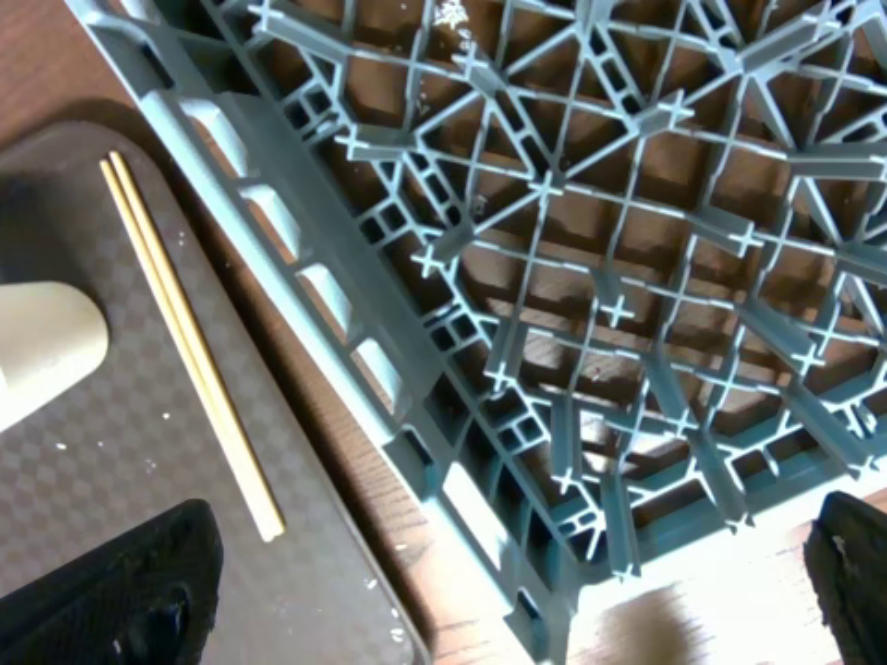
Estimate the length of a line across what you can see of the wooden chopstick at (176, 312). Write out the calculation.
Real size: about 24.1 cm
Endpoints: (109, 157), (274, 537)
Size in pixels = sqrt((274 - 109)^2 + (537 - 157)^2) = 414 px
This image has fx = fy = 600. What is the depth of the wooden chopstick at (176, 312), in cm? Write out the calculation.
Depth = focal length * real size / size in pixels = 600 * 24.1 / 414 = 34.9 cm
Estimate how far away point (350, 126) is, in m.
0.292
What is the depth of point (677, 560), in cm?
32.8
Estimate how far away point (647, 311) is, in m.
0.321
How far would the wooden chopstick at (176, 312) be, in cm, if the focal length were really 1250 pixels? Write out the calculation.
Depth = focal length * real size / size in pixels = 1250 * 24.1 / 414 = 72.8 cm
